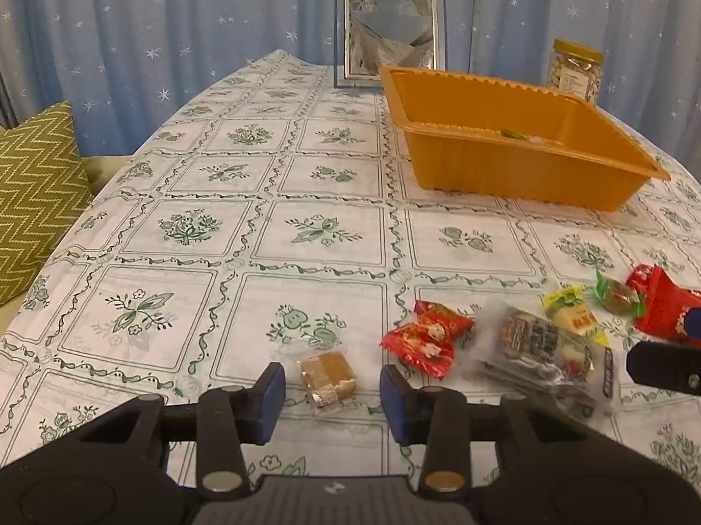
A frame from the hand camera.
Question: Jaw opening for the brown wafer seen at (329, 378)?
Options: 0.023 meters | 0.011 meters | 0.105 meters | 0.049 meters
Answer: 0.023 meters

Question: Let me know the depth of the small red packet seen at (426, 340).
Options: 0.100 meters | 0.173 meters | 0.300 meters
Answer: 0.173 meters

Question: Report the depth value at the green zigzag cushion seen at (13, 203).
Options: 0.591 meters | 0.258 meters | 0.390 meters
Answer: 0.591 meters

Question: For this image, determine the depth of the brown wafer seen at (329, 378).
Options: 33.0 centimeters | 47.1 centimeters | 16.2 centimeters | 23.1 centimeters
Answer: 16.2 centimeters

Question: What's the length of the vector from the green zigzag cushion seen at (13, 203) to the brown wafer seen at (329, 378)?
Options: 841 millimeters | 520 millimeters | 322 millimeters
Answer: 841 millimeters

